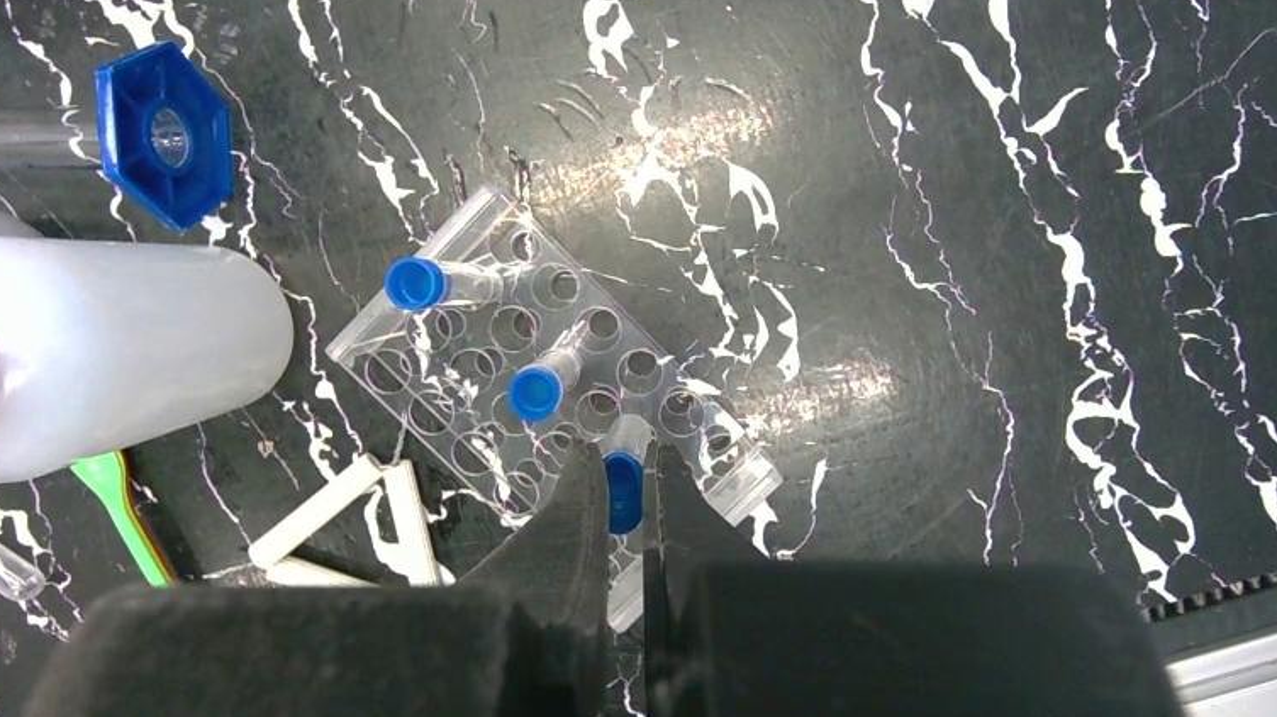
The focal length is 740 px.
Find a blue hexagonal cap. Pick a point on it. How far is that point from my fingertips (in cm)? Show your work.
Where the fingertips would meet: pixel (603, 452), depth ≈ 14.9 cm
Blue hexagonal cap: pixel (163, 119), depth ≈ 22.9 cm
Forward = object depth − fingertip depth = 22.9 − 14.9 = 8.0 cm
Right of the fingertips ≈ -14.3 cm
Down from the fingertips ≈ -9.5 cm
Distance = √(forward² + right² + down²) = √(8.0² + (-14.3)² + (-9.5)²) = 18.9 cm
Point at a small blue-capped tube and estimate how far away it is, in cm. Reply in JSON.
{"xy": [428, 282], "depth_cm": 18.2}
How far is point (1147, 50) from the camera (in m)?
0.249
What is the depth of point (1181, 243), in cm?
25.8
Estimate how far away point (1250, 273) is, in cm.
25.9
